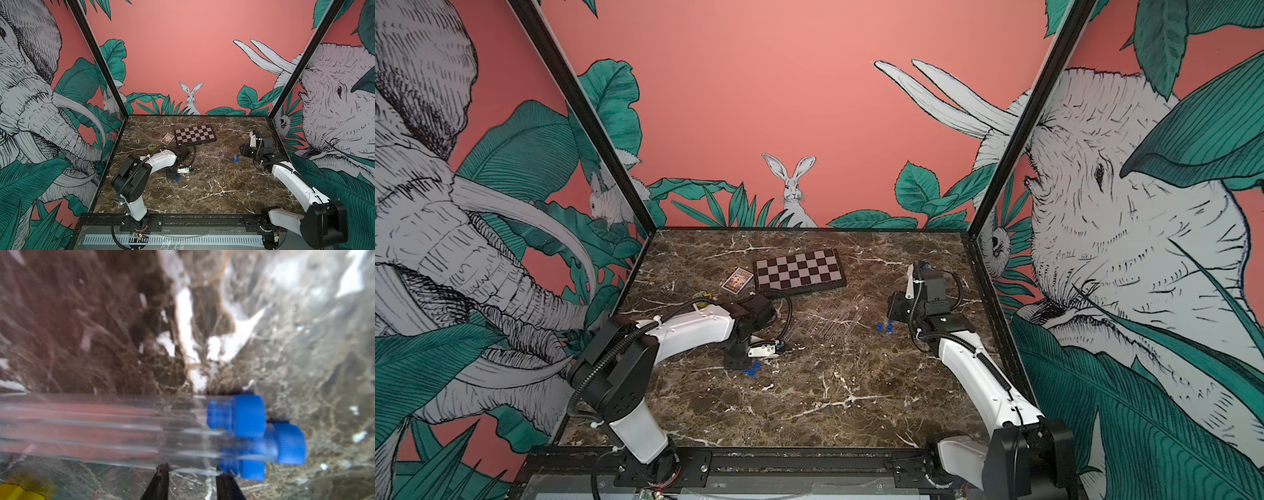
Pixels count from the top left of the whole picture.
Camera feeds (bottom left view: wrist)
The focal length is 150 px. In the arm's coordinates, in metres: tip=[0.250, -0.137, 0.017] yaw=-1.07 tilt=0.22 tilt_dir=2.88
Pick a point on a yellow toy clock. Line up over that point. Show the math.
Yellow toy clock: pixel (18, 498)
Going straight down, the gripper lands at: (191, 466)
Offset right in the image ≈ -0.195 m
Offset up in the image ≈ -0.103 m
Image right, in the arm's axes = (cos(yaw), sin(yaw)) = (cos(-1.07), sin(-1.07)) = (0.480, -0.877)
Image up, in the arm's axes = (-sin(yaw), cos(yaw)) = (0.877, 0.480)
Move = offset right · image right + offset up · image up = -0.195 · (0.480, -0.877) + (-0.103) · (0.877, 0.480) = (-0.184, 0.122) m
Goal = tip + move = (0.250, -0.137) + (-0.184, 0.122) = (0.066, -0.015) m
Distance to move = √((-0.184)² + 0.122²) = 0.221 m
Lined up before moving (within 0.02 m)? 0.221 ≥ 0.02, so no
